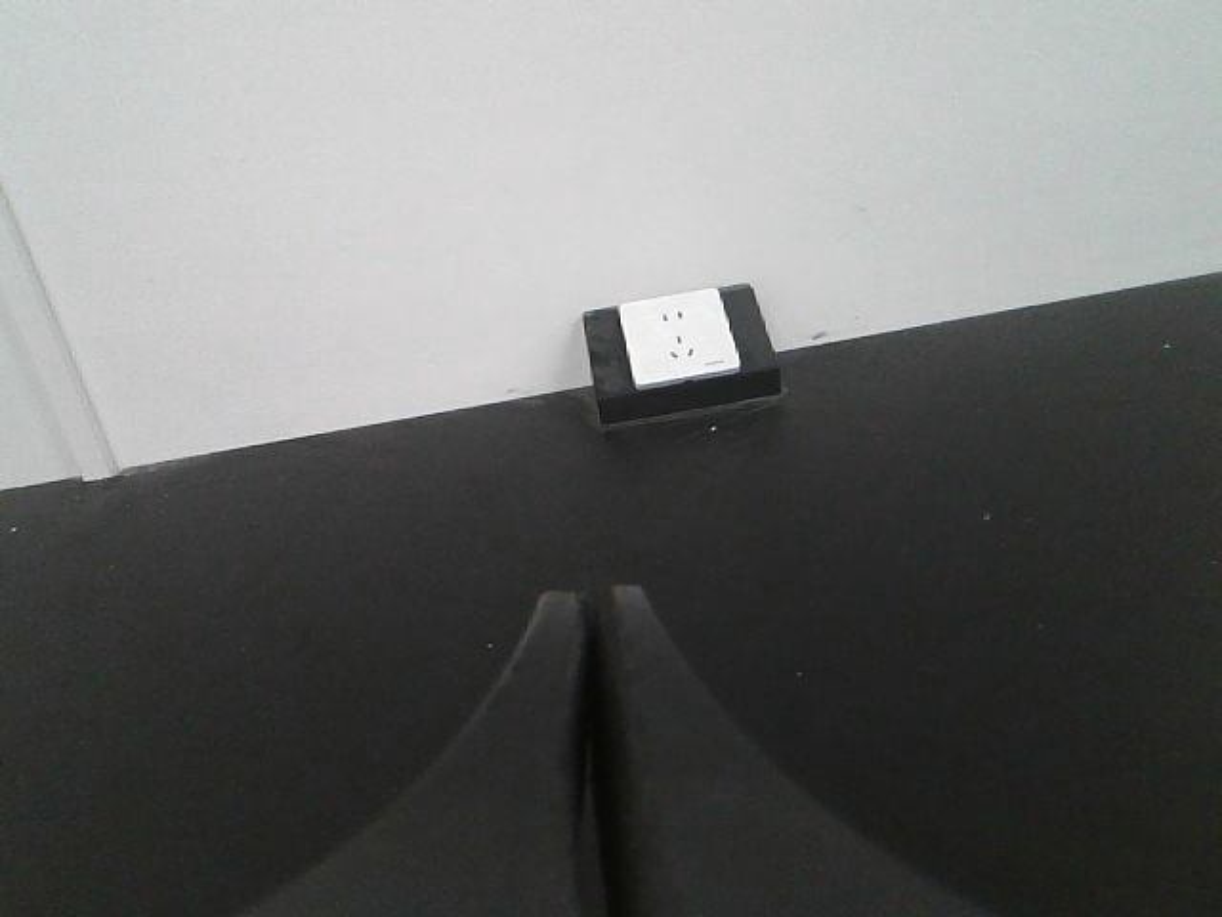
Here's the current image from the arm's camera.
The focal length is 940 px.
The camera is 321mm above the tabletop.
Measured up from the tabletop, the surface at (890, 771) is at 0mm.
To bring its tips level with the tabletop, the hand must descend 244mm.
